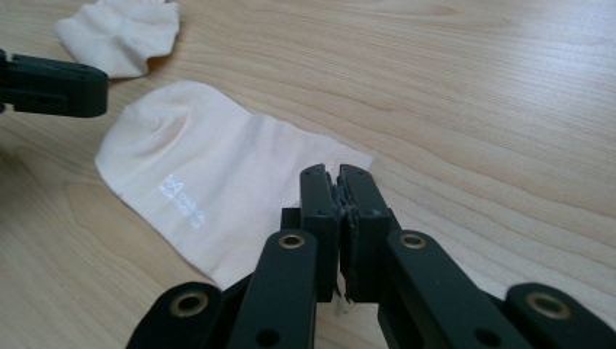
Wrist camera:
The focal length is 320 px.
1. Which one's nearer, the spot at [483, 41] or the spot at [568, 112]?
That's the spot at [568, 112].
2. In three-dimensional space, how far apart are the spot at [48, 236] and the spot at [295, 252]?
They're about 169 mm apart.
3. How far away from the viewer does the spot at [580, 74] sit?
Estimated at 165 mm.
4. Tell me the distance between the spot at [98, 281] and the spot at [109, 42].
I get 176 mm.
5. Less than 100 mm from the camera: is that where the spot at [295, 252] is?
yep
6. distance camera the spot at [48, 236]
About 167 mm from the camera.
